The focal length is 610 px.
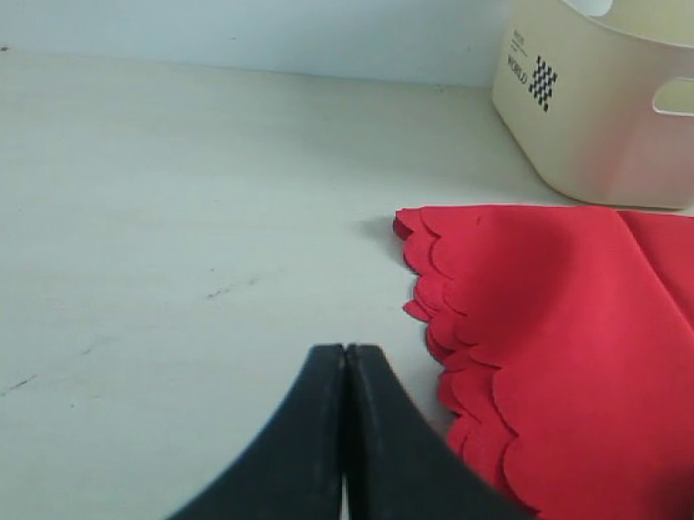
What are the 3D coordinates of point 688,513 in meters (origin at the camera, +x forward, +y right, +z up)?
(0.290, 0.155, -0.115)

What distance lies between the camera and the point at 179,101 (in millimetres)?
568

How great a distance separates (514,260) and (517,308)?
0.155ft

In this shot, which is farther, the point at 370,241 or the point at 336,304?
the point at 370,241

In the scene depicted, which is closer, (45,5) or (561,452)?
(561,452)

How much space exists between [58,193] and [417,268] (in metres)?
0.26

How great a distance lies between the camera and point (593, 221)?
0.45m

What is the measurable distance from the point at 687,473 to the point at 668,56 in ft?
0.86

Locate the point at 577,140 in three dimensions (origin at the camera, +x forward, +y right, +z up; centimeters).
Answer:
(48.6, 18.2, 9.5)

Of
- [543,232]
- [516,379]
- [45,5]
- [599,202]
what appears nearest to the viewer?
[516,379]

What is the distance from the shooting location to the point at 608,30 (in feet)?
1.42

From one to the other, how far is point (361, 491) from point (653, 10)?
2.138 ft

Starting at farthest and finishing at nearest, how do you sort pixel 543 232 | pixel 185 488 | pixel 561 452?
1. pixel 543 232
2. pixel 561 452
3. pixel 185 488

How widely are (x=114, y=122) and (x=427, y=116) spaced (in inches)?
11.47

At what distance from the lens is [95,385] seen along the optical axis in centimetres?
31.4

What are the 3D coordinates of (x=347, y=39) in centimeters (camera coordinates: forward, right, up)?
(62.7, 0.1, 22.9)

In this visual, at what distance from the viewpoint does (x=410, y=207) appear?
47.2 centimetres

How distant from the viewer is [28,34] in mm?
602

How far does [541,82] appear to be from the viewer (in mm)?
523

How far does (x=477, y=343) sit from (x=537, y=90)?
27.6 centimetres

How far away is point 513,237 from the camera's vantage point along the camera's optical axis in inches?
16.92

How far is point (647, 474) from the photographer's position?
0.994 feet

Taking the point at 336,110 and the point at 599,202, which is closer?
the point at 599,202
